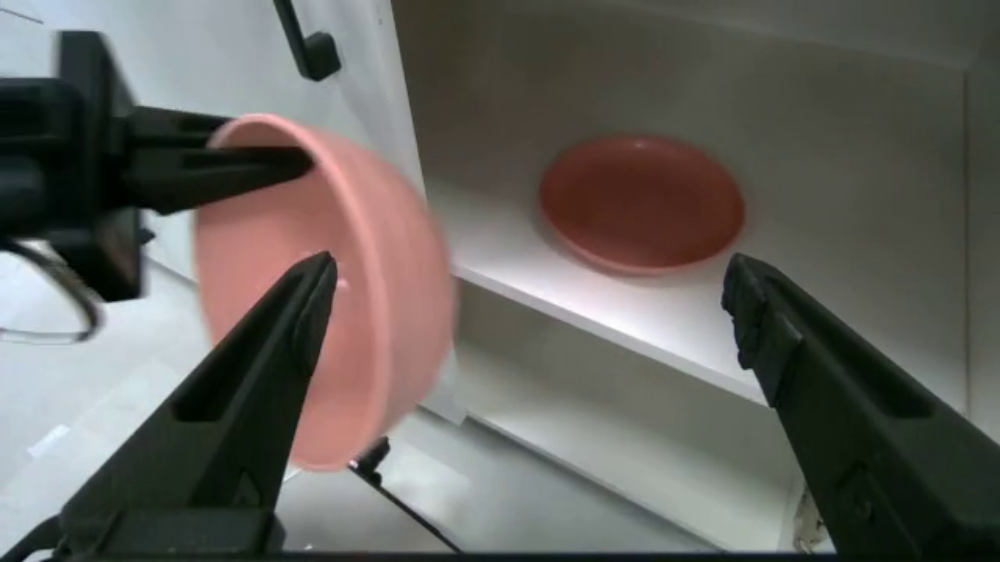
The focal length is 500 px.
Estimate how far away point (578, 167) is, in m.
0.442
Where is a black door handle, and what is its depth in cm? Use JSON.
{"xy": [314, 49], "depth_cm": 26.3}
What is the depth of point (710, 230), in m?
0.392
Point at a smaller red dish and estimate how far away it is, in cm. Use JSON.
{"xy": [641, 197], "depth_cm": 42.1}
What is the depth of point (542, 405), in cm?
62.8
